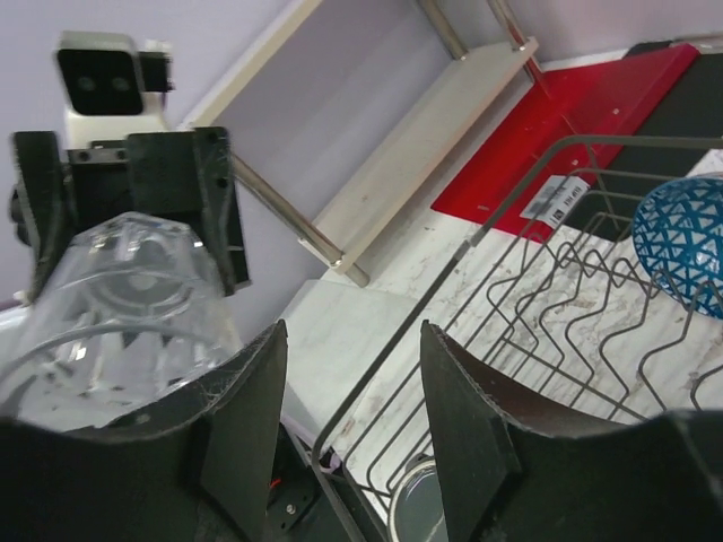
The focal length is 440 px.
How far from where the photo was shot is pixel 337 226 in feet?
2.515

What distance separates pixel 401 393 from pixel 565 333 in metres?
0.202

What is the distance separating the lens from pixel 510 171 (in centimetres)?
64.8

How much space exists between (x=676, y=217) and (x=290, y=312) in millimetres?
627

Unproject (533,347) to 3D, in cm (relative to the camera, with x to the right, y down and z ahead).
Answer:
(18.0, 7.8, 45.4)

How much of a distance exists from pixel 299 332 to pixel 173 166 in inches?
20.81

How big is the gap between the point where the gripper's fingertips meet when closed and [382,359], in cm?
29.1

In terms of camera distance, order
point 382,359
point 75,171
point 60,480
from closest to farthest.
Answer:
point 60,480 → point 75,171 → point 382,359

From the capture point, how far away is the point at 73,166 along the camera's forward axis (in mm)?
255

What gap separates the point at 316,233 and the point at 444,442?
1.886 feet

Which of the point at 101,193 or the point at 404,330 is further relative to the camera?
the point at 404,330

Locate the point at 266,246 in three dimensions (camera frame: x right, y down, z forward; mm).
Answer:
(-177, -48, 839)

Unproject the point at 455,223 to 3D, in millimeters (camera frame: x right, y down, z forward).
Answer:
(145, -74, 663)

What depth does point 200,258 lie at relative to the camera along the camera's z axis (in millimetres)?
193

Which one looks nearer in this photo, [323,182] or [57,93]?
[57,93]

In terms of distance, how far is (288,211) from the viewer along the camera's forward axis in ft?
2.113

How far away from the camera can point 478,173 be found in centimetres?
70.1

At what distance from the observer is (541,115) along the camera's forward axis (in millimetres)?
680

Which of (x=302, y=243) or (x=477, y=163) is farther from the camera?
(x=302, y=243)

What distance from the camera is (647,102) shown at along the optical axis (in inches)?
21.14

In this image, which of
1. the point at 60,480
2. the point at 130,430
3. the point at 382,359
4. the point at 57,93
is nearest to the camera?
the point at 60,480

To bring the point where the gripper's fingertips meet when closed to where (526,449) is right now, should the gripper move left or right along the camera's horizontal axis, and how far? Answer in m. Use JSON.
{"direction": "right", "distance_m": 0.023}

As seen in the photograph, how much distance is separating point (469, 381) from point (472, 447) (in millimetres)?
16

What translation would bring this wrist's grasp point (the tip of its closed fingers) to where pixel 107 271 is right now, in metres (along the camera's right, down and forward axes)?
(-0.087, -0.021, 0.006)

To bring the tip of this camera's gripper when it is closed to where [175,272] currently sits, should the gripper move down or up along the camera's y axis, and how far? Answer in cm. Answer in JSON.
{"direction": "up", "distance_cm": 2.0}

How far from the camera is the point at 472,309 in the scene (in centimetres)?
54.0

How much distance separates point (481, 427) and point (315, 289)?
29.70 inches
